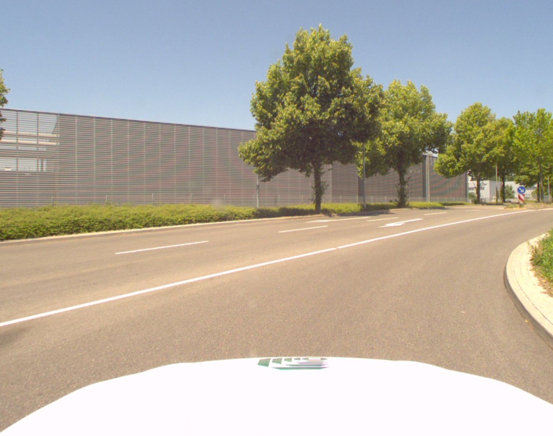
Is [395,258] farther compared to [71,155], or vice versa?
[71,155]

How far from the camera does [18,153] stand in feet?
98.7

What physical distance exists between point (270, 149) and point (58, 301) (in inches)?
683

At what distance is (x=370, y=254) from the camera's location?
1003 centimetres

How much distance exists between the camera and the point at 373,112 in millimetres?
23452

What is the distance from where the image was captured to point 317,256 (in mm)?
9778

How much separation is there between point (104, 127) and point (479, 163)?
34607 millimetres

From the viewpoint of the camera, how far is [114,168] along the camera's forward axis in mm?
33304

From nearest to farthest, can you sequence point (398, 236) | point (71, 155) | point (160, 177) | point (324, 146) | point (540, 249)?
point (540, 249)
point (398, 236)
point (324, 146)
point (71, 155)
point (160, 177)

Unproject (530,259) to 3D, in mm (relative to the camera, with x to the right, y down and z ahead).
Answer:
(4796, 770, 7958)

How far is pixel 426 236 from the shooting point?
13629 millimetres

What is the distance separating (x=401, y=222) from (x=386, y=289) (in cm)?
1246

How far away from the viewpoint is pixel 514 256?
8.93 m

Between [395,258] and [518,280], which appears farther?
[395,258]

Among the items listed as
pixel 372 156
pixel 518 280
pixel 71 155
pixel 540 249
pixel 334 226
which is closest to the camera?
pixel 518 280

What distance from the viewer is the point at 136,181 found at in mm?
34149

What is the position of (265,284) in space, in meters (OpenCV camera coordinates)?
(-0.16, 1.06, 6.99)

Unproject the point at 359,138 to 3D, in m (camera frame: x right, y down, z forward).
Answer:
(4.78, -4.50, 24.03)

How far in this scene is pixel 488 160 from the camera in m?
42.9

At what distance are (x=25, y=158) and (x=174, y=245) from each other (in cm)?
2421

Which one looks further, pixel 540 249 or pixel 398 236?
pixel 398 236

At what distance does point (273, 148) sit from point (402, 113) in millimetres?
11773

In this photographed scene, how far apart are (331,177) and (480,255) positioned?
34.6m
